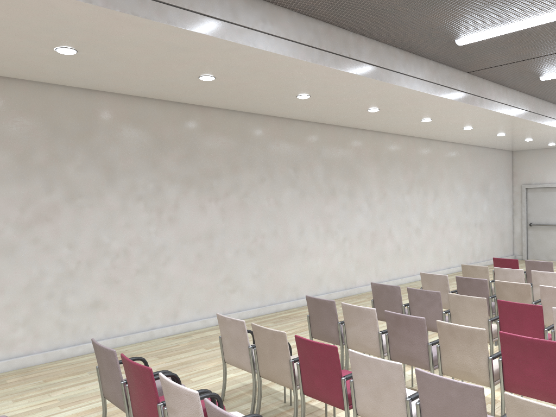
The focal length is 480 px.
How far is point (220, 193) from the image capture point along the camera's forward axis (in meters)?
7.87

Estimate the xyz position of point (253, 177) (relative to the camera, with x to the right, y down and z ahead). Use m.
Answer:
(-0.42, -0.54, 8.34)

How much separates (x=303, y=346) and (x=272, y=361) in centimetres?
48

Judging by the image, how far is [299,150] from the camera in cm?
909

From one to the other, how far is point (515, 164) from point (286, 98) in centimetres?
1132

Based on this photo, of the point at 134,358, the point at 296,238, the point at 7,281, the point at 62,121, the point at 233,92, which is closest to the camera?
the point at 134,358

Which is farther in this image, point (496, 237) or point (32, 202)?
point (496, 237)

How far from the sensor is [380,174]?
10.8 meters

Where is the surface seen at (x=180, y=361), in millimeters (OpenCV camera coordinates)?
(-1211, 1900, 5981)

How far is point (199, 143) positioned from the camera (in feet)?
24.9

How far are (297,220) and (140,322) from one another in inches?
136

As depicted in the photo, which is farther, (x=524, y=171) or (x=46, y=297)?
(x=524, y=171)

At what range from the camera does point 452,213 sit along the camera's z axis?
42.6ft

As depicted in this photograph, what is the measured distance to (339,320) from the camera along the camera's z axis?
7.96 metres

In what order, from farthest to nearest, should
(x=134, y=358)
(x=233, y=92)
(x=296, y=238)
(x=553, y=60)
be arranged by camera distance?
1. (x=296, y=238)
2. (x=553, y=60)
3. (x=233, y=92)
4. (x=134, y=358)

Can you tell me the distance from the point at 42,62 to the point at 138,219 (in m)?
2.51

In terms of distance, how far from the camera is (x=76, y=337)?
20.7 ft

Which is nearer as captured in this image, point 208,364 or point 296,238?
point 208,364

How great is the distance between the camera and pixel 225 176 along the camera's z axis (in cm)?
792

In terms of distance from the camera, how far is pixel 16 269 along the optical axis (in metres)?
5.84

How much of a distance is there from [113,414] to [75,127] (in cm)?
365

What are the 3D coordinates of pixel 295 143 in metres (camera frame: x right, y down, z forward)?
(0.32, -1.23, 9.00)

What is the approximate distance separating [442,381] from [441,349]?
1507 millimetres
